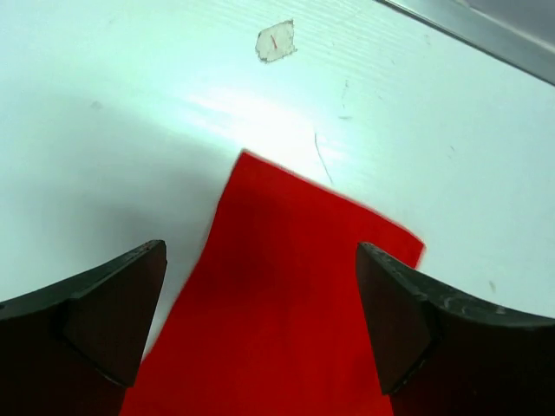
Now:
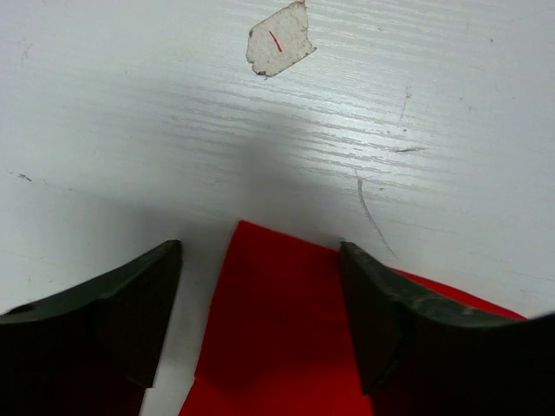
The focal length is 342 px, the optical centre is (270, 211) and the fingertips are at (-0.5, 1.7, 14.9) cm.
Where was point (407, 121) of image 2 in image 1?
[344, 101]
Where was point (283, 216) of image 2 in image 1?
[270, 150]
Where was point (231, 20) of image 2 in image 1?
[248, 24]
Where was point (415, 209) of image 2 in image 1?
[346, 154]
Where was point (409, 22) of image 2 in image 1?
[349, 43]
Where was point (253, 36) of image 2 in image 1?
[261, 36]
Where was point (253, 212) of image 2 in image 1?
[252, 146]
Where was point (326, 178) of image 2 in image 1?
[296, 130]
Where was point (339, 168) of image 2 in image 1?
[304, 124]
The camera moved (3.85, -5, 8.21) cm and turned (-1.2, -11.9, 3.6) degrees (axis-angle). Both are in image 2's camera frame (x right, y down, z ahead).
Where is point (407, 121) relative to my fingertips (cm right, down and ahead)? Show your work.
Same point in image 1: (344, 101)
Lens distortion: small
Corrected for the turn = (344, 101) rotated by (1.2, 11.9, -3.6) degrees = (416, 78)
Shift in y = 78 - 121 = -43 px
Pixels from centre = 78 - 211 = -133 px
Depth = (focal length * move down - pixels from centre * move ahead) / shift = (342 * (-5) - (-133) * 8.21) / (-43) = (-1710 - (-1091.93)) / (-43) = -618.07 / (-43) = 14.4 cm
Right of the camera = (x - centre x) * depth / focal length = (407 - 270) * 14.4 / 342 = 5.8 cm
Down from the camera = (y - centre y) * depth / focal length = (121 - 211) * 14.4 / 342 = -3.8 cm
From the fingertips = (right, down, depth) - fingertips = (5.8, -3.8, 14.4) - (-0.5, 1.7, 14.9) = (6.3, -5.5, -0.5) cm
Between the fingers? no
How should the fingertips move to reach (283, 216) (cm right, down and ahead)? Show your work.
Same point in image 1: (270, 150)
Lens distortion: small
Corrected for the turn = (270, 150) rotated by (1.2, 11.9, -3.6) degrees = (338, 139)
Shift in y = 139 - 216 = -77 px
Pixels from centre = 139 - 211 = -72 px
Depth = (focal length * move down - pixels from centre * move ahead) / shift = (342 * (-5) - (-72) * 8.21) / (-77) = (-1710 - (-591.12)) / (-77) = -1118.88 / (-77) = 14.5 cm
Right of the camera = (x - centre x) * depth / focal length = (283 - 270) * 14.5 / 342 = 0.6 cm
Down from the camera = (y - centre y) * depth / focal length = (216 - 211) * 14.5 / 342 = 0.2 cm
From the fingertips = (right, down, depth) - fingertips = (0.6, 0.2, 14.5) - (-0.5, 1.7, 14.9) = (1.1, -1.5, -0.4) cm
Between the fingers? maybe
